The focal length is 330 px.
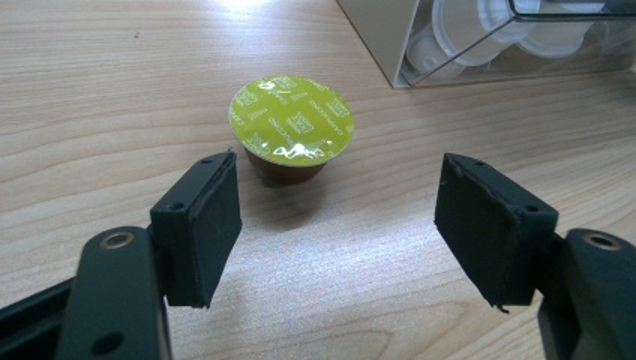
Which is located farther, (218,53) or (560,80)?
(560,80)

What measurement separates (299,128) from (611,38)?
0.222 meters

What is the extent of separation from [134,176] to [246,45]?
0.389 feet

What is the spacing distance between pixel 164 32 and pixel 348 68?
0.124 meters

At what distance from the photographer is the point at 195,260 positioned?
7.3 cm

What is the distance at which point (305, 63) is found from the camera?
0.218 meters

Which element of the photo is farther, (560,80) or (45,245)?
(560,80)

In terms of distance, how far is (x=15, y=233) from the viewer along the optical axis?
12.6 cm

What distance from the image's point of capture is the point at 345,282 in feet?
0.451

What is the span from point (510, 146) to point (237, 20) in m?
0.206

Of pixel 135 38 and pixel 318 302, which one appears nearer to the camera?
pixel 318 302

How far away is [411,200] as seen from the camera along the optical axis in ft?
0.553

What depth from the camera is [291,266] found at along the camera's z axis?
137mm

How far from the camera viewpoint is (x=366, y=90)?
213mm

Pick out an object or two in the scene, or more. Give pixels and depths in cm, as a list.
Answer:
- green-lidded capsule [291,129]: 13.2 cm
- bench [90,90]: 17.2 cm

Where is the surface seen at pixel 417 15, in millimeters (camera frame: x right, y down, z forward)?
(60, -96, 190)

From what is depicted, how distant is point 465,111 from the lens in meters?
0.219

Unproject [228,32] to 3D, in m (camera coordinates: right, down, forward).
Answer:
(-0.060, -0.102, 0.223)
